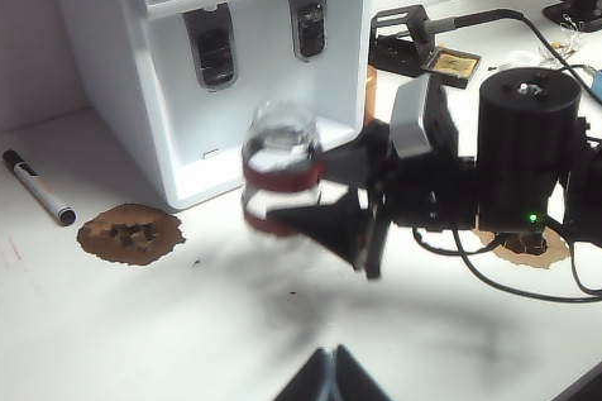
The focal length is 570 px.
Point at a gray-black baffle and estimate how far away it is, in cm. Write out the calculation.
Pixel: (309, 24)
Endpoints: (291, 22), (324, 18)
Apparent size = √((324 − 291)² + (22 − 18)²) = 33 px
Real size ≈ 3.3 cm
Depth = focal length × real size ÷ apparent size = 570 × 3.3 ÷ 33 = 57.0 cm
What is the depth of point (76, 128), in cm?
71.4
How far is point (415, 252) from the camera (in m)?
0.554
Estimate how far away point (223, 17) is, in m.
0.494
